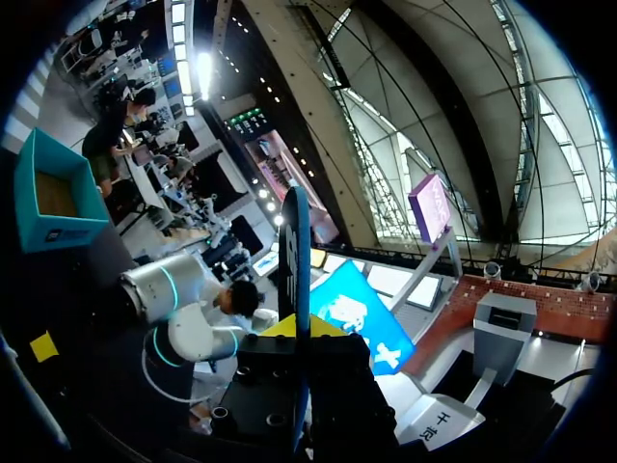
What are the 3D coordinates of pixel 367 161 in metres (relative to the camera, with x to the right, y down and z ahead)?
(1.720, -2.104, 5.296)

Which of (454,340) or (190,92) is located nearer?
(454,340)

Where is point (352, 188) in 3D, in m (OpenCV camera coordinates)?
(1.385, -1.446, 5.962)

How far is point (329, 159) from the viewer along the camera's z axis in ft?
18.49

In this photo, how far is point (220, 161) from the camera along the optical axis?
17.991 feet

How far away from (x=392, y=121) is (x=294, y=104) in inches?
110.81

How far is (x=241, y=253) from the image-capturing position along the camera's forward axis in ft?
17.35

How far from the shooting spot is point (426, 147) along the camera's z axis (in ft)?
11.33

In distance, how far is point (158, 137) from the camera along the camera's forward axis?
3255 mm

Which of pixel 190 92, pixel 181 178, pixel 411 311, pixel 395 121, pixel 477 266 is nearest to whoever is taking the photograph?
pixel 411 311

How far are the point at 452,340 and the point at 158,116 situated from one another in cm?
714.9

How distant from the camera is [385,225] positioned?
19.011 ft

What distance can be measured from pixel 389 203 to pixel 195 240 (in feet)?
15.98

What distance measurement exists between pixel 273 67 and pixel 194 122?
9.685 ft

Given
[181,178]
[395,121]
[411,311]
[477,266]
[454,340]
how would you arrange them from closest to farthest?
[454,340] → [411,311] → [477,266] → [181,178] → [395,121]

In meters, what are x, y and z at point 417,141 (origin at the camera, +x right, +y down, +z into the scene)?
(2.391, -2.042, 3.570)

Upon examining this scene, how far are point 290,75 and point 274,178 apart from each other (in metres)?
3.26

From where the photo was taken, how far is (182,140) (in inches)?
190.78

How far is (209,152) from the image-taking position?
5.33m

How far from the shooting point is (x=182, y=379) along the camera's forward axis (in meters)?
0.50

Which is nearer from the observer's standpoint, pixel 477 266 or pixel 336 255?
pixel 477 266

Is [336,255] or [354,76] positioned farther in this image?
[336,255]

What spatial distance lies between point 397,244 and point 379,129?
9.958 feet
